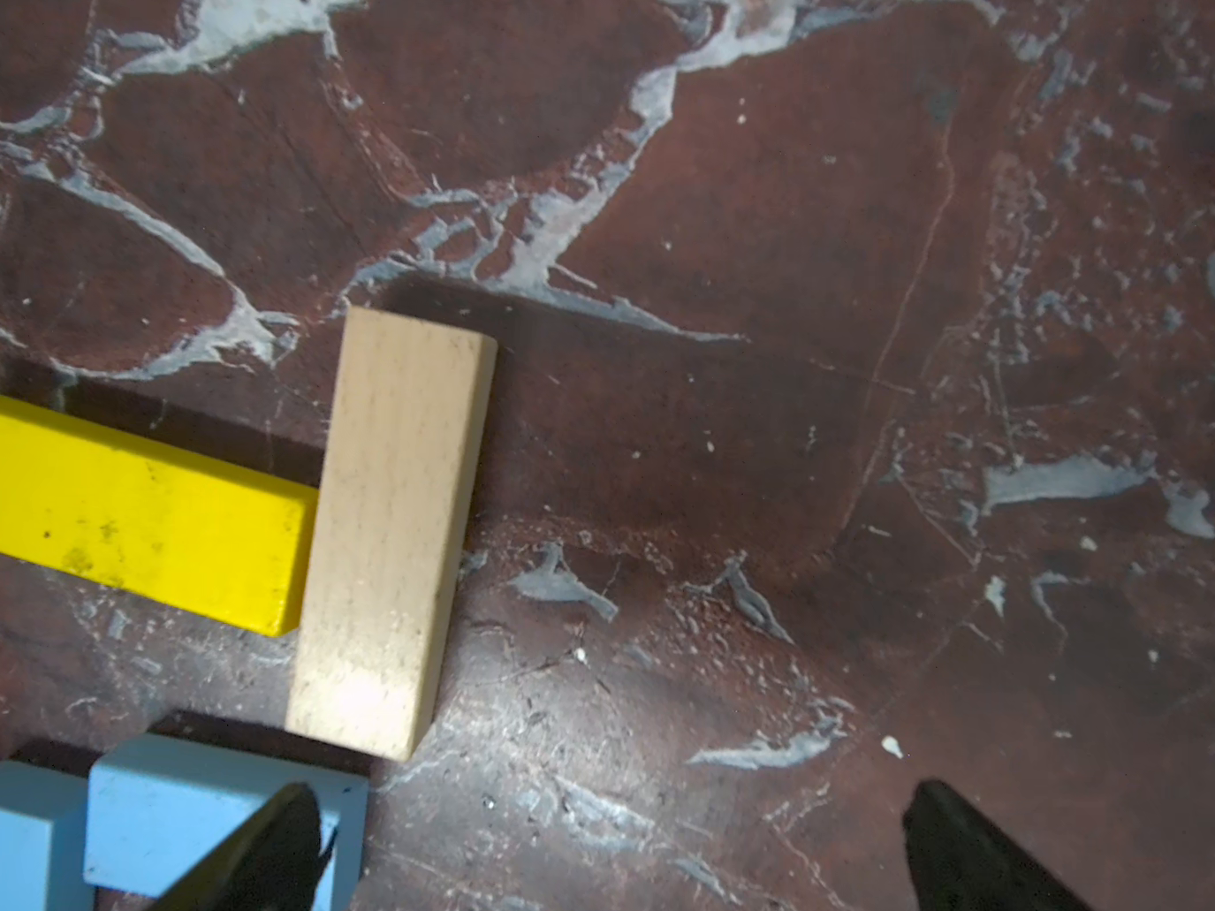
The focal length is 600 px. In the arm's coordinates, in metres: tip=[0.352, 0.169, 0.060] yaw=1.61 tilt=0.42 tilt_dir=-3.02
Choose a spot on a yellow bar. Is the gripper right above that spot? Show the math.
Yellow bar: at (90, 500)
Spot straight below the gripper: (621, 688)
Gap right in the image ≈ -0.119 m
Gap up in the image ≈ 0.042 m
Image right, in the arm's axes = (cos(yaw), sin(yaw)) = (cos(1.61), sin(1.61)) = (-0.039, 0.999)
Image up, in the arm's axes = (-sin(yaw), cos(yaw)) = (-0.999, -0.039)
Move = gap right × image right + gap up × image up = -0.119 × (-0.039, 0.999) + 0.042 × (-0.999, -0.039) = (-0.037, -0.121) m
Target = tip + move = (0.352, 0.169) + (-0.037, -0.121) = (0.315, 0.048) m
Length of the move = √((-0.037)² + (-0.121)²) = 0.127 m
Lined up (within 0.02 m)? 0.127 ≥ 0.02, so no
